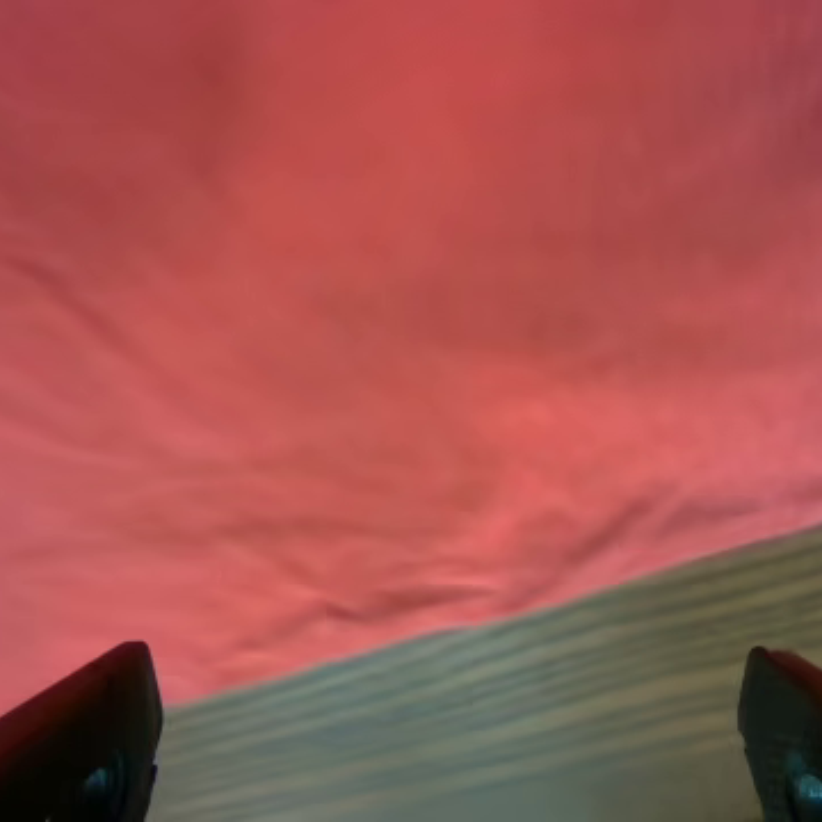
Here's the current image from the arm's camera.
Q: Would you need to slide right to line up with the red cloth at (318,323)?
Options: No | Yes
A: No
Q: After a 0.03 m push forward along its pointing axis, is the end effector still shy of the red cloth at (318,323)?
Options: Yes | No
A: Yes
